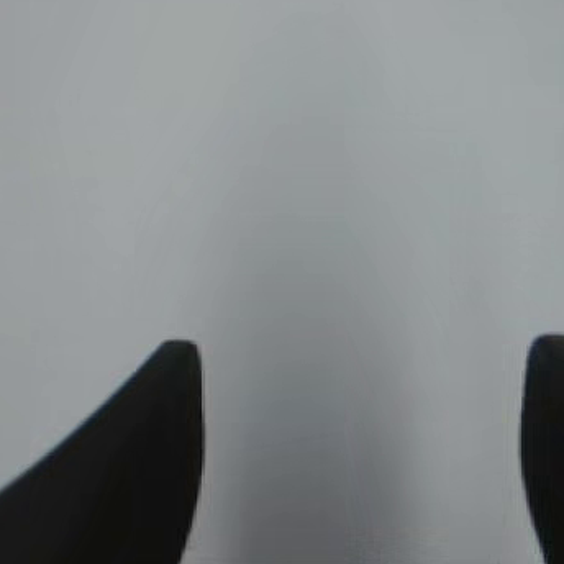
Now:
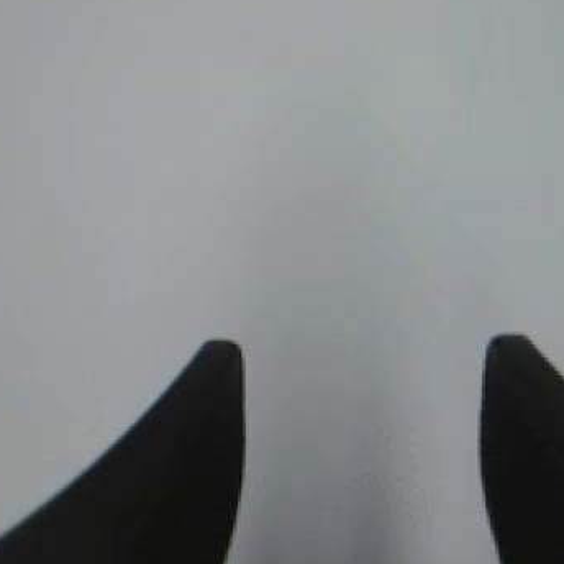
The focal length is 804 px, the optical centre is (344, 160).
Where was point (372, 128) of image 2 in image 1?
[358, 65]
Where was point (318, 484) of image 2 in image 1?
[305, 437]
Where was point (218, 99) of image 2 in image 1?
[195, 34]
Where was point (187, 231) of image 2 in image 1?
[165, 177]
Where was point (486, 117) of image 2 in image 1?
[477, 52]
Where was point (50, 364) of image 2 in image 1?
[25, 317]
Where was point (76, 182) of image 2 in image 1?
[46, 125]
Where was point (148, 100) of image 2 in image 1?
[120, 36]
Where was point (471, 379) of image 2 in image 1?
[460, 329]
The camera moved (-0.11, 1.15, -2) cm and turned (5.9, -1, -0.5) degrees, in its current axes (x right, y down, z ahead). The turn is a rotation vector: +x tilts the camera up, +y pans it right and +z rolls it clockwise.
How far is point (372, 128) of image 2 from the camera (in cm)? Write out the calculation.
In image 1: (358, 65)
Lens distortion: small
Without the rotation = (358, 65) rotated by (-5.9, 1, 0.5) degrees = (372, 148)
Parallax in y = 148 - 128 = 20 px
Pixels from centre = 148 - 160 = -12 px
Depth = (focal length · move down - pixels from centre · move ahead) / parallax = (804 · 1.15 - (-12) · (-2)) / 20 = (924.6 - 24) / 20 = 900.6 / 20 = 45.0 cm
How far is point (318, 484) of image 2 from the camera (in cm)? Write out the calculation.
In image 1: (305, 437)
Lens distortion: small
Without the rotation = (305, 437) rotated by (-5.9, 1, 0.5) degrees = (315, 533)
Parallax in y = 533 - 484 = 49 px
Pixels from centre = 533 - 160 = 373 px
Depth = (focal length · move down - pixels from centre · move ahead) / parallax = (804 · 1.15 - 373 · (-2)) / 49 = (924.6 - (-746)) / 49 = 1670.6 / 49 = 34.1 cm
